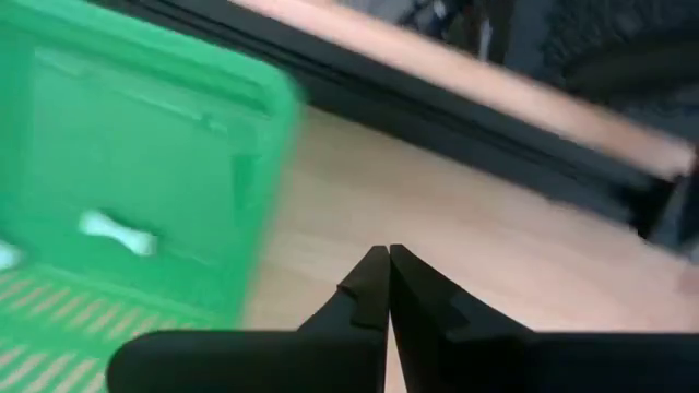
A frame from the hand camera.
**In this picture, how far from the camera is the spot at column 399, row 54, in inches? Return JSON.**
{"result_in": 4.9}

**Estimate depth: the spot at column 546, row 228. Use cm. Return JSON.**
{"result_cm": 13.9}

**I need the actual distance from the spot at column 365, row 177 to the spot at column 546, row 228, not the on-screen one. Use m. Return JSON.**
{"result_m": 0.074}

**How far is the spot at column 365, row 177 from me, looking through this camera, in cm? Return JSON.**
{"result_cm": 13.7}

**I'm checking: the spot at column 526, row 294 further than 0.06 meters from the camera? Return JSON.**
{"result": true}

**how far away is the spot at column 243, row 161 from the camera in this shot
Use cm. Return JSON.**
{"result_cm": 13.8}

